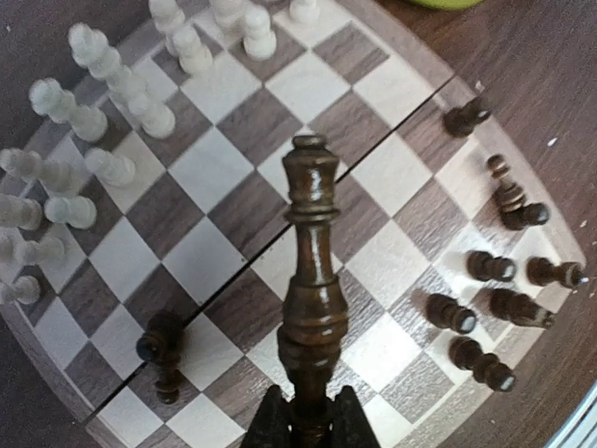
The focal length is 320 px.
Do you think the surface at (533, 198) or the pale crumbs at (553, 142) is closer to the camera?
the surface at (533, 198)
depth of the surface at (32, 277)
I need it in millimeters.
about 136 millimeters
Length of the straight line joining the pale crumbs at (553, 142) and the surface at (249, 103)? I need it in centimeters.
about 20.5 centimeters
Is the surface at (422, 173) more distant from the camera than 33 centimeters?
no
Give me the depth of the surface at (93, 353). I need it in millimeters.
about 137 millimeters
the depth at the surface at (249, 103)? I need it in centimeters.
about 14.6 centimeters
